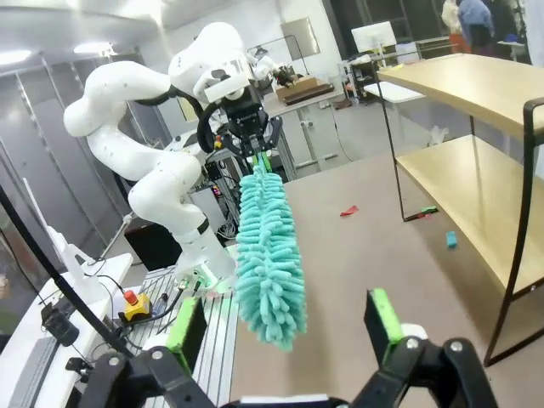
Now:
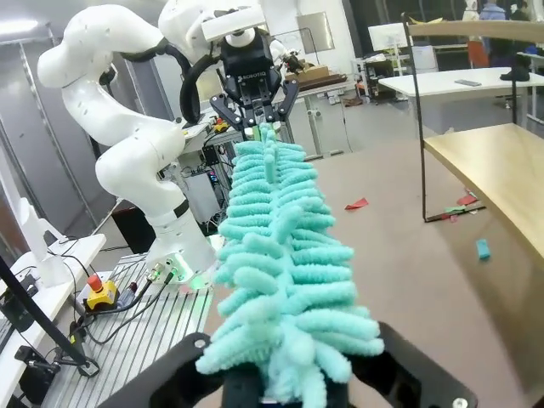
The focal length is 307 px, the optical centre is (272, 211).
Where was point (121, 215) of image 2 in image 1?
[133, 234]
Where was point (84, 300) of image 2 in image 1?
[120, 313]
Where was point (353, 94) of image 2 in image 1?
[342, 97]
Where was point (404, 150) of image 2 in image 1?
[387, 159]
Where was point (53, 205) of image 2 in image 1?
[63, 228]
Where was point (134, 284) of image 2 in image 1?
[165, 294]
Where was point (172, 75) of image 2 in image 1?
hidden
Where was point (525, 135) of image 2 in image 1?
[480, 146]
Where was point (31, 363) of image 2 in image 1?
[82, 371]
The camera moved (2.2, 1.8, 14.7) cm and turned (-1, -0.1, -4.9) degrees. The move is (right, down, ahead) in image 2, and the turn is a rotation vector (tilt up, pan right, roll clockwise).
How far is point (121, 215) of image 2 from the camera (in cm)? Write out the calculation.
Same point in image 1: (133, 234)
Lens distortion: too large to triangulate
Estimated depth ≈ 208.8 cm
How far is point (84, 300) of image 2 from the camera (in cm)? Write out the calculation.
Same point in image 1: (120, 313)
Lens distortion: too large to triangulate
Estimated depth ≈ 75.5 cm
